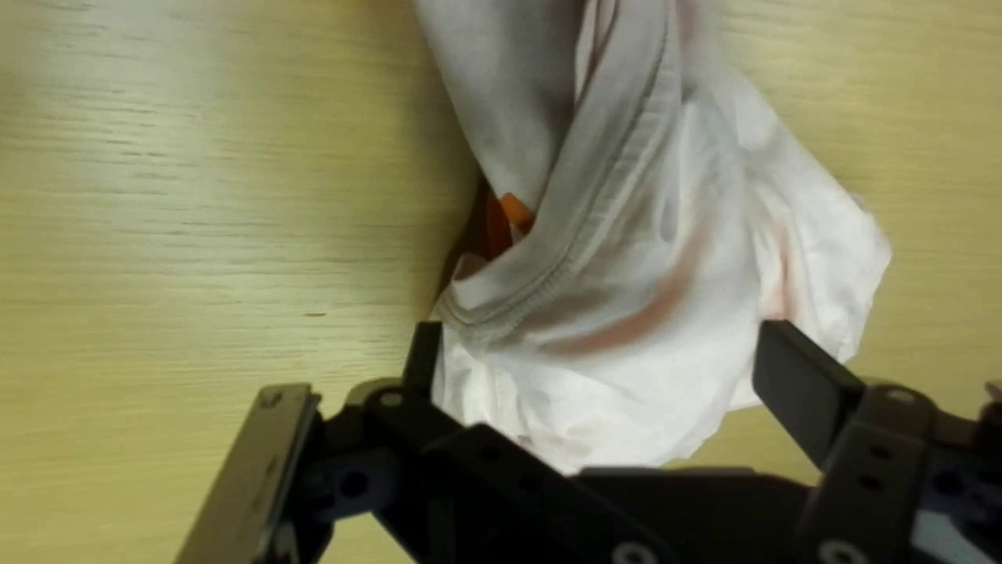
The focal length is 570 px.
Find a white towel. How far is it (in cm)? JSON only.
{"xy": [686, 233], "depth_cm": 18.3}
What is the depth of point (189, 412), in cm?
26.8
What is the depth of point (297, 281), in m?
0.242
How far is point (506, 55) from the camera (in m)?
0.180
